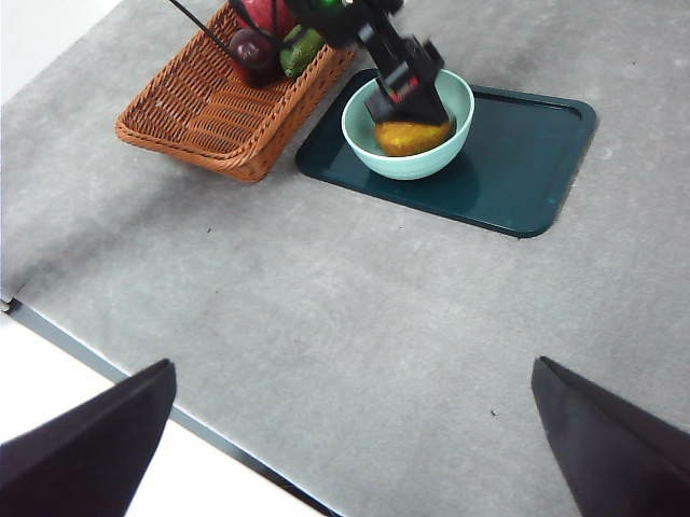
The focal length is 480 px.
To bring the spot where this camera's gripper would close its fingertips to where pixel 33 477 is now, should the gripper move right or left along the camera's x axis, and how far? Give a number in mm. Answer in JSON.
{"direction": "left", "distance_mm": 51}

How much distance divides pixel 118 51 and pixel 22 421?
551mm

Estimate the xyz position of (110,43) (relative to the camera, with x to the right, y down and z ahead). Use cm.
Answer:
(-37.3, -32.8, 74.9)

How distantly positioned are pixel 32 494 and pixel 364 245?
1.231 ft

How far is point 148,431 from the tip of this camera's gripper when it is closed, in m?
0.050

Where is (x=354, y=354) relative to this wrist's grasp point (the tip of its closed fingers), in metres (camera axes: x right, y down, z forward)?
(-0.001, 0.049, 0.264)

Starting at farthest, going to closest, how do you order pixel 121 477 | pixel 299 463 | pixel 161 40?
1. pixel 161 40
2. pixel 299 463
3. pixel 121 477

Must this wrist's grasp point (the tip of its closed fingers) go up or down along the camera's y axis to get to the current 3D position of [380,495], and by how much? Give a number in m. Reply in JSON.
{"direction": "down", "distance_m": 0.132}

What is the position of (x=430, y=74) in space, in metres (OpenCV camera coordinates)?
(0.063, -0.150, 0.400)

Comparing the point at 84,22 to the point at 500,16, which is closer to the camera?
the point at 500,16

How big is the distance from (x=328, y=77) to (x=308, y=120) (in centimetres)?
5.1

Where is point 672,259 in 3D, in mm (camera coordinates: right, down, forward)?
(242, 1, 371)

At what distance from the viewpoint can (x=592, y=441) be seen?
96 mm

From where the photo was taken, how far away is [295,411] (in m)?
0.373

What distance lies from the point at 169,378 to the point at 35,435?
0.037 meters

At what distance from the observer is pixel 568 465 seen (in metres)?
0.106

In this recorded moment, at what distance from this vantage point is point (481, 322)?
0.378m

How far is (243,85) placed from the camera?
0.596 metres

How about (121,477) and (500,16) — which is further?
(500,16)

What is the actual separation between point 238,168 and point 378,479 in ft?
1.002

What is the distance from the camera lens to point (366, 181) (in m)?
0.479

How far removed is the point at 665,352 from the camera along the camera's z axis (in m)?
0.337

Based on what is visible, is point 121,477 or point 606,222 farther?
point 606,222

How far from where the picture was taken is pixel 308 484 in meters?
0.344

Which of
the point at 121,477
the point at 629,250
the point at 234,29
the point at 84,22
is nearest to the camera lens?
the point at 121,477

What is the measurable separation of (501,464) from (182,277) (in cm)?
32.3

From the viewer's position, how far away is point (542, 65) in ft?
1.686
